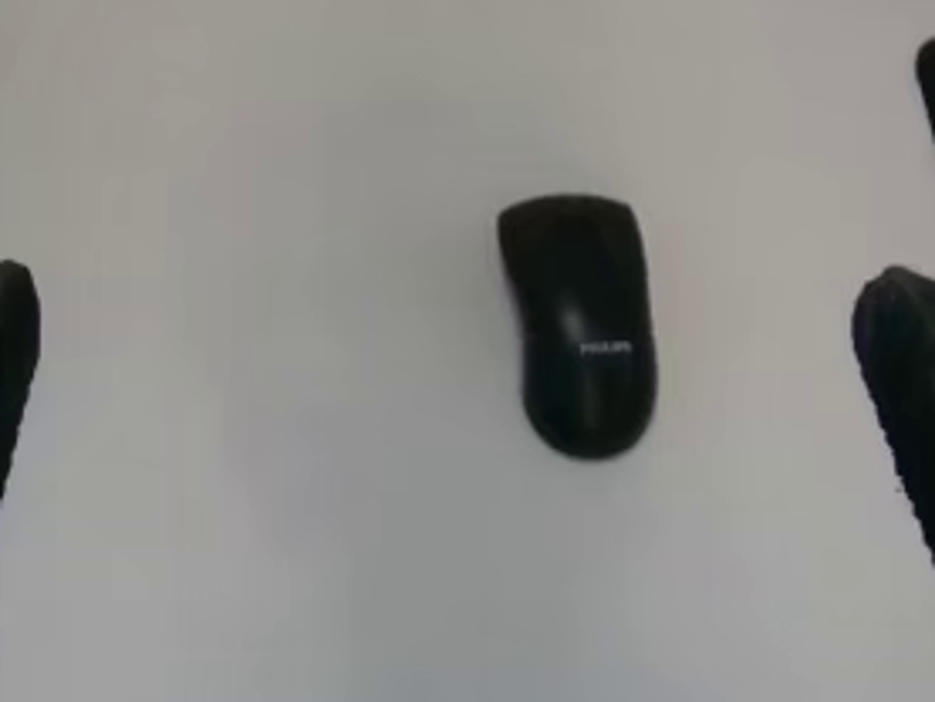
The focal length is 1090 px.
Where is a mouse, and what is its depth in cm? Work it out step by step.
Pixel: (578, 329)
Edges: (563, 193), (602, 457)
Apparent size = sqrt((602 - 563)**2 + (457 - 193)**2) = 267 px
Physical size ~ 11.0 cm
Distance = focal length * physical size / apparent size = 1090 * 11.0 / 267 = 44.9 cm
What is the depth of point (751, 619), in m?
0.43
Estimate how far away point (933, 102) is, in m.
0.52
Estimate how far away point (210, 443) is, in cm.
43.3
